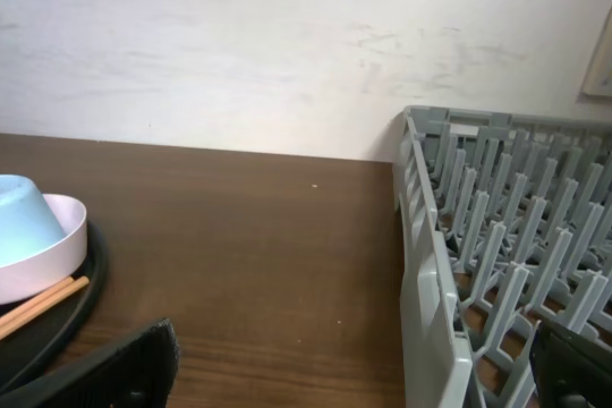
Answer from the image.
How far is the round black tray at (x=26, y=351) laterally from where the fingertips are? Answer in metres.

I'd say 0.243 m to the left.

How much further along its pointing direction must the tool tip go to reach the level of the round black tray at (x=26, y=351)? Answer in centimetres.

12.9 cm forward.

